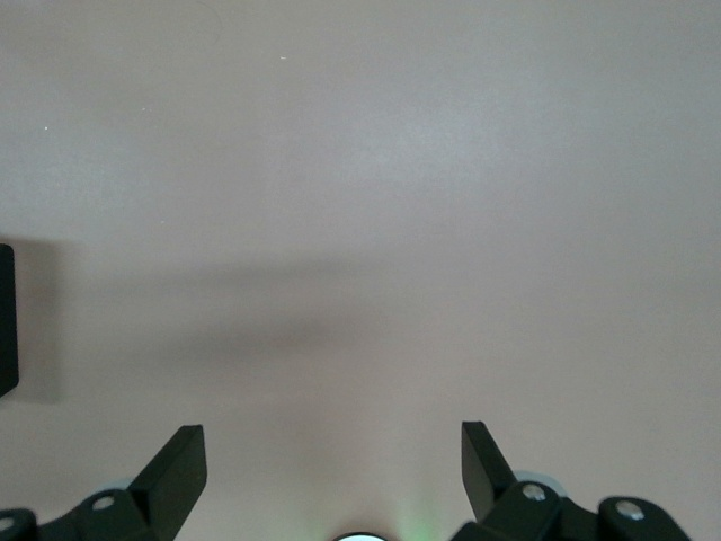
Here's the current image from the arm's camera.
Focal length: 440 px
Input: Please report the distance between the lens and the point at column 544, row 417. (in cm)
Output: Looks like 67.2 centimetres.
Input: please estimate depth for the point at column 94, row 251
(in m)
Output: The camera is 0.629 metres from the point at column 94, row 251.
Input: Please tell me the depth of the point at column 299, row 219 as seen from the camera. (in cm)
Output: Depth: 61.9 centimetres.
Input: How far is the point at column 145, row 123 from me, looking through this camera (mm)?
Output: The camera is 595 millimetres from the point at column 145, row 123.
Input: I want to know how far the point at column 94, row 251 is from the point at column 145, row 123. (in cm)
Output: I'd say 20.1 centimetres.
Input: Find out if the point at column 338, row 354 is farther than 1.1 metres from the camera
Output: No
